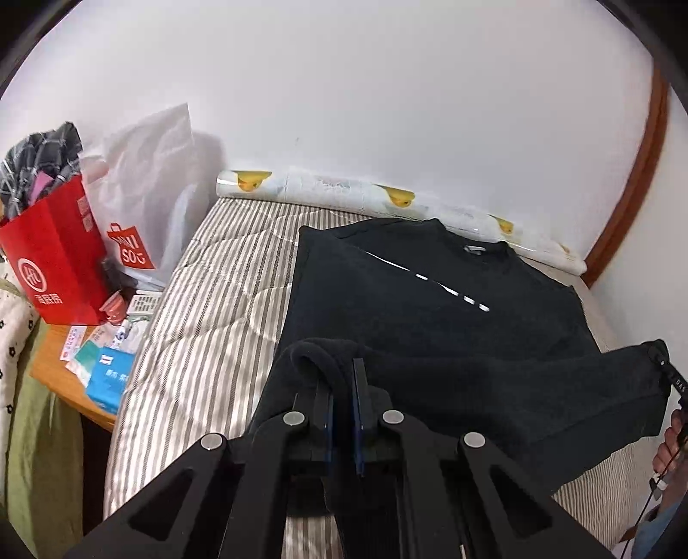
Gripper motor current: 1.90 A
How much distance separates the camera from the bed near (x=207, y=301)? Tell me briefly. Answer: It's roughly 0.236m from the lens.
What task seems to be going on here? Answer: Folding or spreading out clothing
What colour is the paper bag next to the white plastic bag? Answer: The paper bag is red.
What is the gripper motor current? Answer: 1.90 A
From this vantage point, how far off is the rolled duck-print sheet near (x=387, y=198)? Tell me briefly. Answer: Maybe 0.387m.
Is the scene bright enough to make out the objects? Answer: Yes, it's well lit
